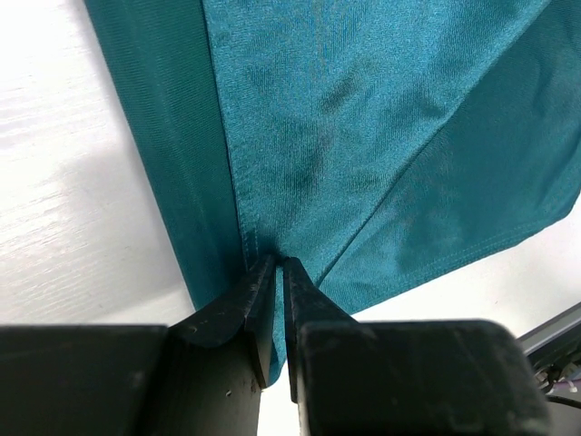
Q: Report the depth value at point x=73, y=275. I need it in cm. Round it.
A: Looks like 13 cm.
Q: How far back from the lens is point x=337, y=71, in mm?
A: 125 mm from the camera.
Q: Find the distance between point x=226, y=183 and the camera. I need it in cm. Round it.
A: About 13 cm.
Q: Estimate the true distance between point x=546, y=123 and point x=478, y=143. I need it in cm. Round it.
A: Estimated: 4 cm.
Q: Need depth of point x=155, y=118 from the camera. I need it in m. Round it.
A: Point x=155, y=118 sits about 0.11 m away.
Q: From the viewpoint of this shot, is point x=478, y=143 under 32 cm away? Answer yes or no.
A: Yes
